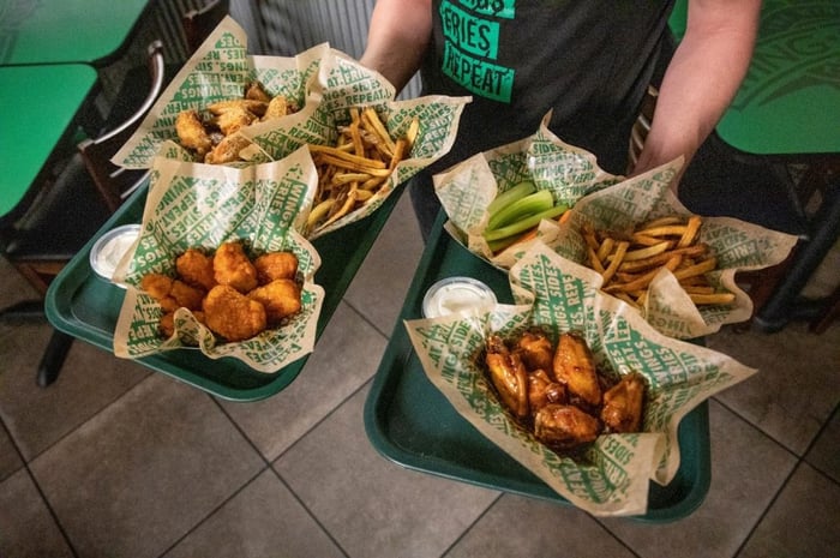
The distance of the green plastic tray seen at (191, 367) from the plastic sauce cup seen at (457, 298) is about 27.9 cm.
The longest measurement of the plastic sauce cup seen at (457, 298) is around 7.3 cm.
The actual length of the celery stick seen at (525, 223) is close to 9.5 cm.
